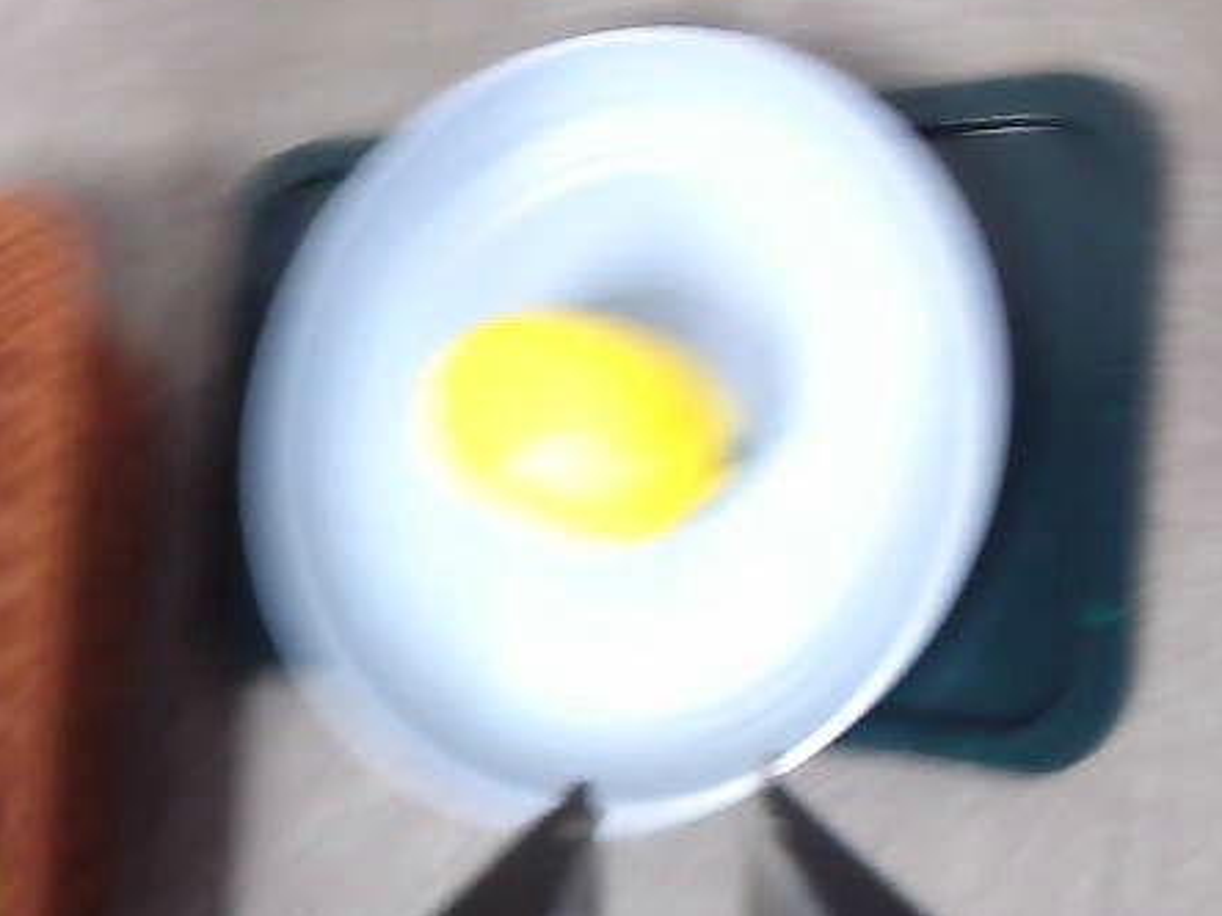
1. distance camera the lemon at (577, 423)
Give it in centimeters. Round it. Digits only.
27
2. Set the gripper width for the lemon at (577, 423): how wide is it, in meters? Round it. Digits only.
0.05
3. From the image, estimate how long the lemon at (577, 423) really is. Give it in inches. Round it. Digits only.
3
